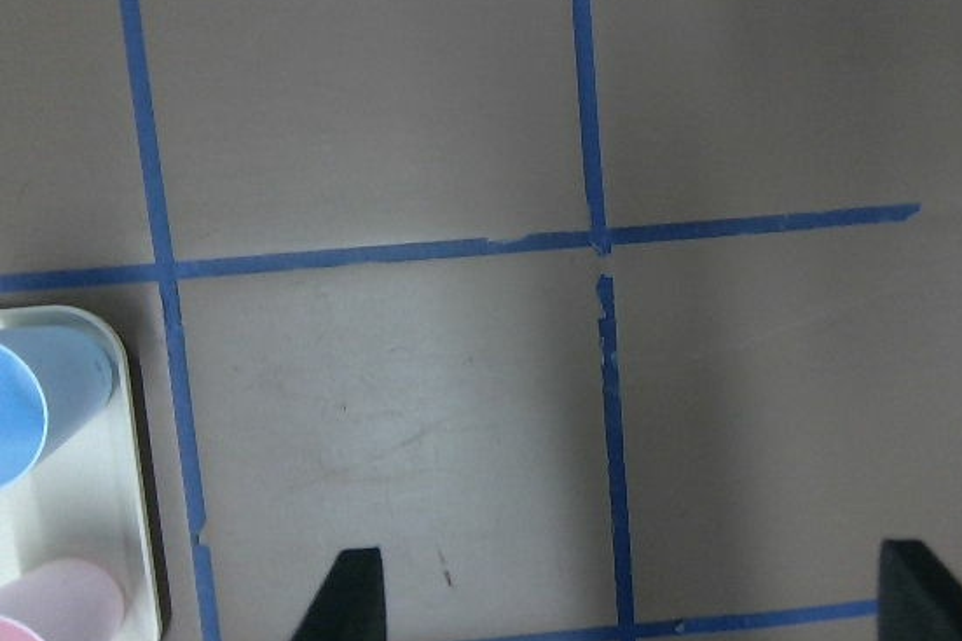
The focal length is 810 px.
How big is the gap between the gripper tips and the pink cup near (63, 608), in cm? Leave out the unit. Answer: 37.9
